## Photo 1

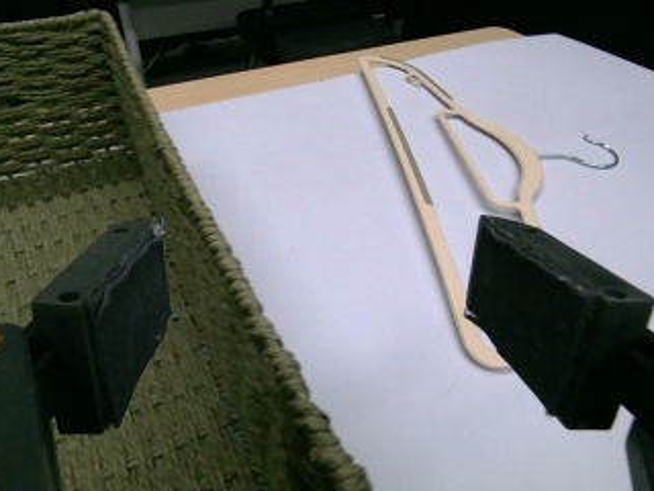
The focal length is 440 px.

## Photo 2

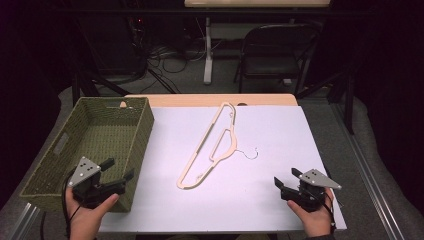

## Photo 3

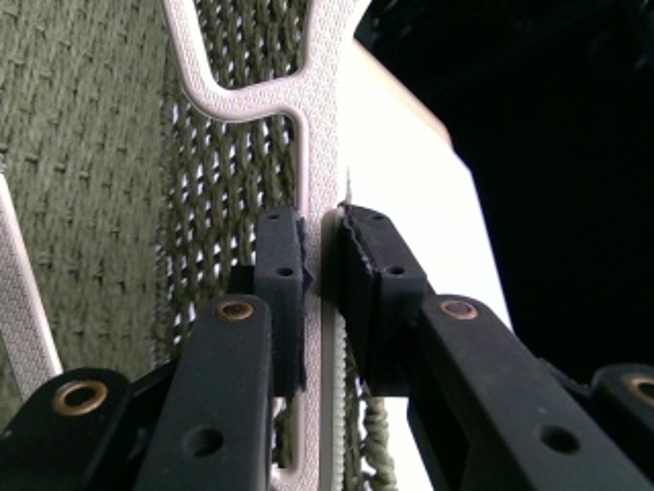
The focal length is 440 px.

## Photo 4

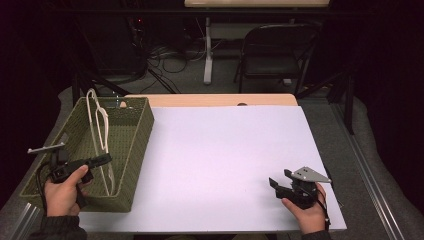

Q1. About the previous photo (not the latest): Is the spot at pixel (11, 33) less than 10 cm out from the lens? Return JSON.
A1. {"result": false}

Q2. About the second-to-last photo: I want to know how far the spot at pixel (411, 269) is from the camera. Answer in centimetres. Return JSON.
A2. {"result_cm": 8.3}

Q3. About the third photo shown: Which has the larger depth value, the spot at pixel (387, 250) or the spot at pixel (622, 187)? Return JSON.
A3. {"result": "spot at pixel (622, 187)"}

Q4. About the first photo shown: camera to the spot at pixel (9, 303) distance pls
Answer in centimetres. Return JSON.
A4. {"result_cm": 25.2}

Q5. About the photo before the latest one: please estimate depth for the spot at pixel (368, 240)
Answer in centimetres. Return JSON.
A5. {"result_cm": 9.1}

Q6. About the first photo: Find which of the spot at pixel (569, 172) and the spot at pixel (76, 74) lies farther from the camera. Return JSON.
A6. {"result": "spot at pixel (569, 172)"}

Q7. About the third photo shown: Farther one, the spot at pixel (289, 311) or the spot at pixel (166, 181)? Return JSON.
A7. {"result": "spot at pixel (166, 181)"}

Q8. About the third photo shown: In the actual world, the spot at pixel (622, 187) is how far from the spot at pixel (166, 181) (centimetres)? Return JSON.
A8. {"result_cm": 142.8}

